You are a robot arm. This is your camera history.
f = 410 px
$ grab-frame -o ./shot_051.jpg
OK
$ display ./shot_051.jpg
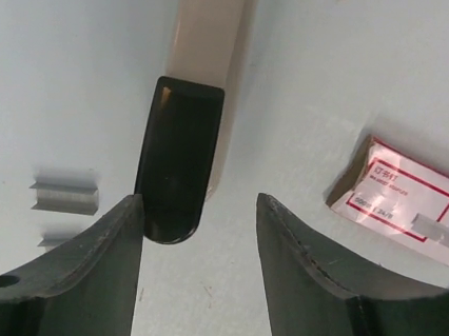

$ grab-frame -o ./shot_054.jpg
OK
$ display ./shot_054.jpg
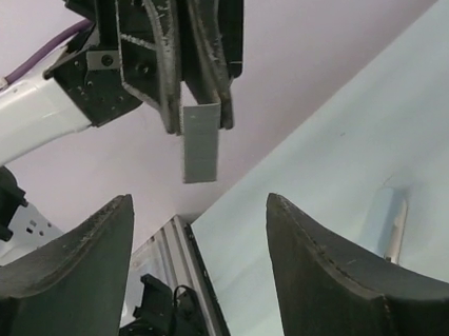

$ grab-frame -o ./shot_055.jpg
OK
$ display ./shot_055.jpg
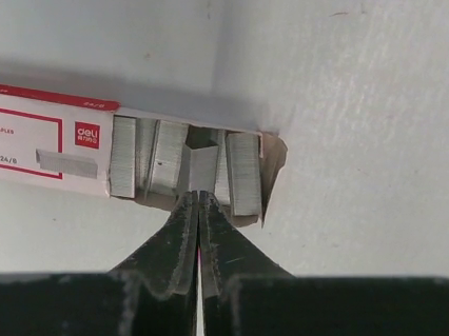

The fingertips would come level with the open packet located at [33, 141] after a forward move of 27 millimetres.
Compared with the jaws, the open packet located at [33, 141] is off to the left.
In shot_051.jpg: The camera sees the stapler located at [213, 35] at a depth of 147 millimetres.
